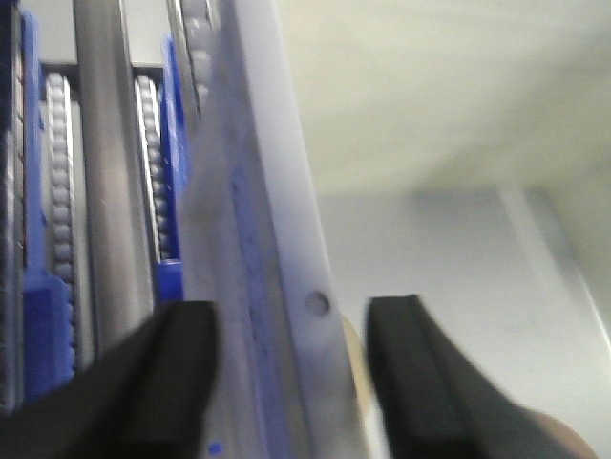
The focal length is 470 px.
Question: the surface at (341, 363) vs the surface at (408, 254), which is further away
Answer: The surface at (408, 254).

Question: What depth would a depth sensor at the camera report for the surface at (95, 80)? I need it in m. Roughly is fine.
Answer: 0.42 m.

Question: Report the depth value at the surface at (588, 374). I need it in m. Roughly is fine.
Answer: 0.39 m.

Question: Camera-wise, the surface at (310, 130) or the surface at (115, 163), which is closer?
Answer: The surface at (310, 130).

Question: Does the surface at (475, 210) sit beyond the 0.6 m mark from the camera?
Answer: No.

